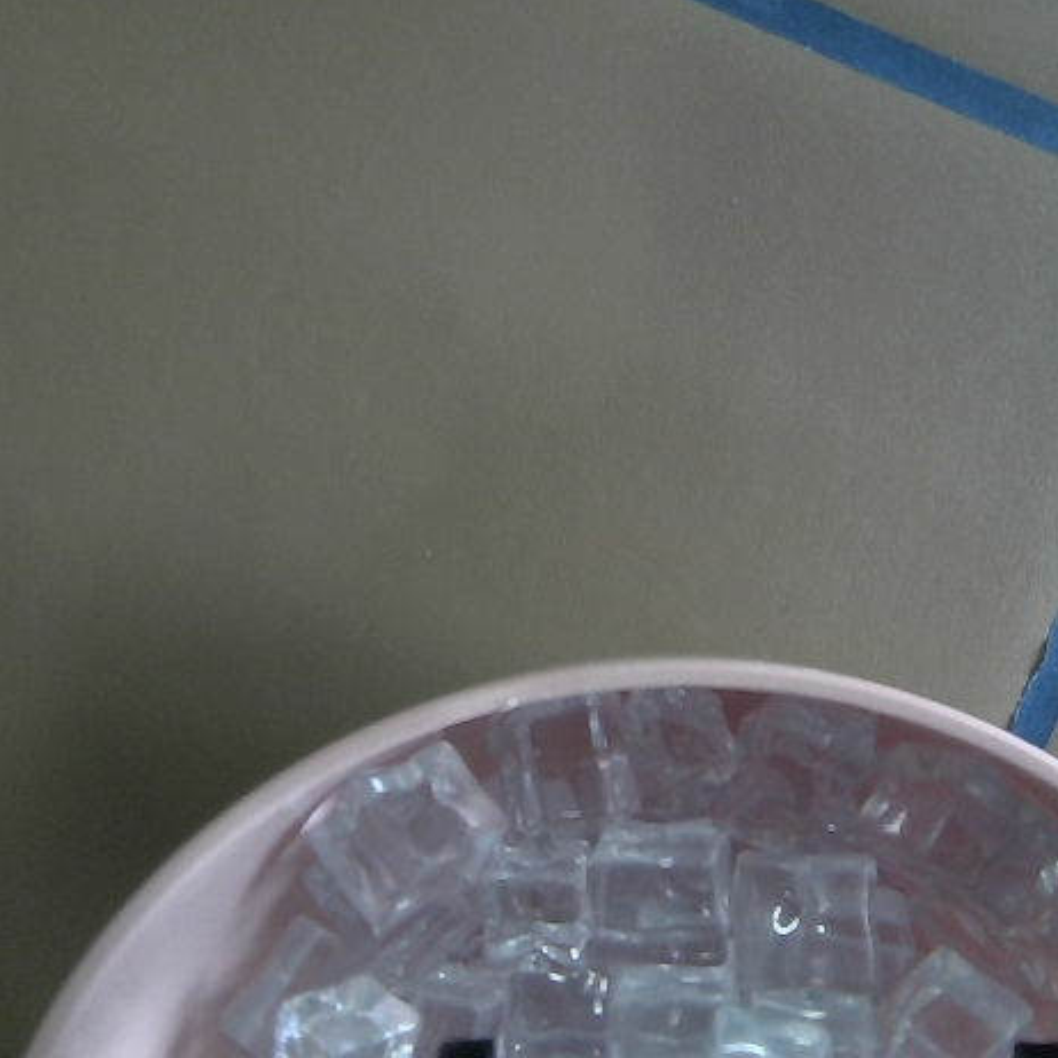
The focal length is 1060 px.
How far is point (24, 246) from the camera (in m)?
0.233
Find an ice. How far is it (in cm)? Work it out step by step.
Location: (653, 875)
Endpoints: (658, 825), (658, 962)
Size in pixels = 962 − 825 = 137 px
Actual size ≈ 2.3 cm
Distance from the camera = focal length × actual size / size in pixels = 1060 × 2.3 / 137 = 17.8 cm
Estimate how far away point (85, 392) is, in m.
0.236
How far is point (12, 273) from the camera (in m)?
0.234
